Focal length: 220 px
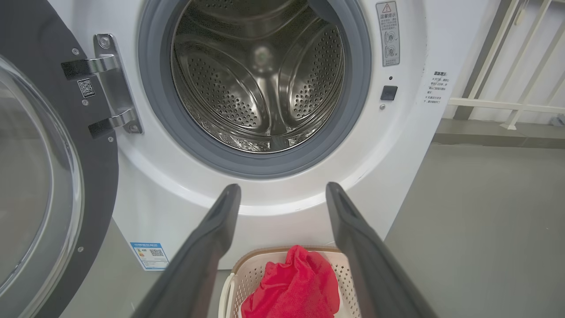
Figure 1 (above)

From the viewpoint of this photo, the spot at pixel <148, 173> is 401mm away.
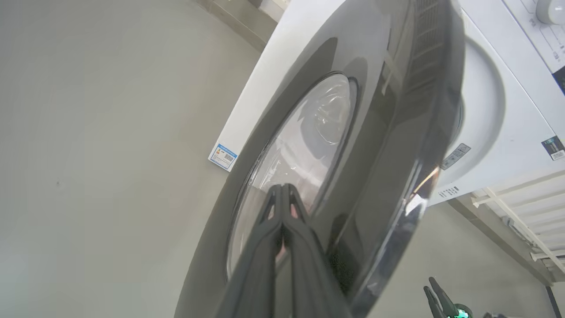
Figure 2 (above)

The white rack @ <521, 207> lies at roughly 1510mm from the camera.
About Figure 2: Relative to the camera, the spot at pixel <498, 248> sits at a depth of 1761mm.
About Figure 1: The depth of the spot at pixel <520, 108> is 1239mm.
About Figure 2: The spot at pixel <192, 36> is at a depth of 1029mm.
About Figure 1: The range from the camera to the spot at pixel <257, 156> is 424mm.
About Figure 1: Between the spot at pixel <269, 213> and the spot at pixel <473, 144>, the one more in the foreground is the spot at pixel <269, 213>.
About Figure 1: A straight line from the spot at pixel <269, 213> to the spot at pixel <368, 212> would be 211mm long.
